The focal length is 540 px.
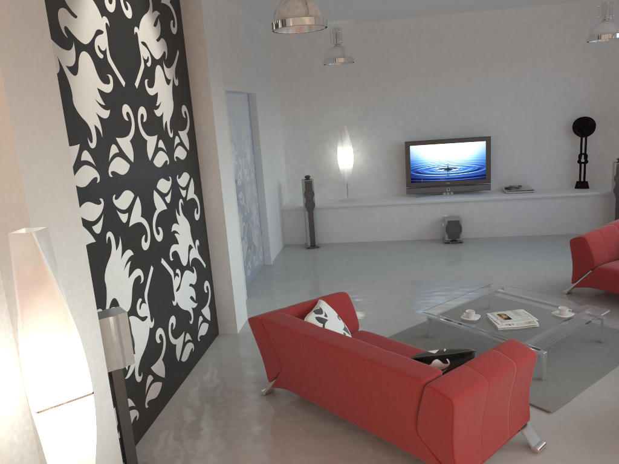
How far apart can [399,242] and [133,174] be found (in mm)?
5570

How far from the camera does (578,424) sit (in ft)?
11.7

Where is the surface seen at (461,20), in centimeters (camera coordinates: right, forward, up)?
(240, 847, 335)

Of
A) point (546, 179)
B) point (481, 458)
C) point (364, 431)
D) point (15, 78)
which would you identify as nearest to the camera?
point (15, 78)

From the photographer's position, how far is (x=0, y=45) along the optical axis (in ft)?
7.46

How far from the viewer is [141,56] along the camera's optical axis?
403 centimetres

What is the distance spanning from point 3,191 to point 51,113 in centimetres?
46

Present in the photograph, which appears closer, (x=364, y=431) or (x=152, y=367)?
(x=364, y=431)

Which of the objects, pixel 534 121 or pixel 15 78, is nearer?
pixel 15 78

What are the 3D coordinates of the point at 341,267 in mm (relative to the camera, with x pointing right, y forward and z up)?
(445, 7513, -504)

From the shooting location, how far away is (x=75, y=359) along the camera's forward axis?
2.24 metres

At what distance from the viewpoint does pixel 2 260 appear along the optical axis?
2480mm

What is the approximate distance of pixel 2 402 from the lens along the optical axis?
2475 millimetres

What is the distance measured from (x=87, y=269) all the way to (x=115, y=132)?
3.76ft

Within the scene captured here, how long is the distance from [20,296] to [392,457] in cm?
240

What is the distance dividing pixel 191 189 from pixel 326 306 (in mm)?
1752

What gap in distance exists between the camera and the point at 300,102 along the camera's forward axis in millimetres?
9111

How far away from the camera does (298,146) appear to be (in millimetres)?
9287

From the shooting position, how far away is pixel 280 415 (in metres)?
3.95

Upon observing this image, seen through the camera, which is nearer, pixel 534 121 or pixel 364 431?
pixel 364 431

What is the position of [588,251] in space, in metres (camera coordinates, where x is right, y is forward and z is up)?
(2.90, 5.58, -0.20)

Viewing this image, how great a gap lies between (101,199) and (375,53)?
21.3 ft

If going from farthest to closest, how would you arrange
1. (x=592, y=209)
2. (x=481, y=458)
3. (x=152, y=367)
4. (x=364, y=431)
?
(x=592, y=209), (x=152, y=367), (x=364, y=431), (x=481, y=458)
